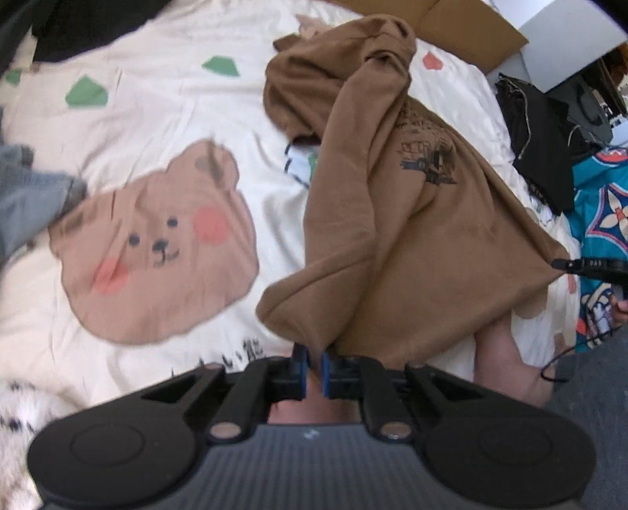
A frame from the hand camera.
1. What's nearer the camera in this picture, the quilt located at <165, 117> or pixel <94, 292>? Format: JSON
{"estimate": "pixel <94, 292>"}
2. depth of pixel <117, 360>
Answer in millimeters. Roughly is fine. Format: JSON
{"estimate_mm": 208}
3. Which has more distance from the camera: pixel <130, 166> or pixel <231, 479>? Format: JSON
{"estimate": "pixel <130, 166>"}
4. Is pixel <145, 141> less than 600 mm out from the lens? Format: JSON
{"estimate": true}
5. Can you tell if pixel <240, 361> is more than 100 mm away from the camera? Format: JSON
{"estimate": true}
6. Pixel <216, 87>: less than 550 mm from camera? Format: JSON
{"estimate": true}
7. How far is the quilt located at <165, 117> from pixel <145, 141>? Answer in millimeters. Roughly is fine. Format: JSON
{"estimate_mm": 38}
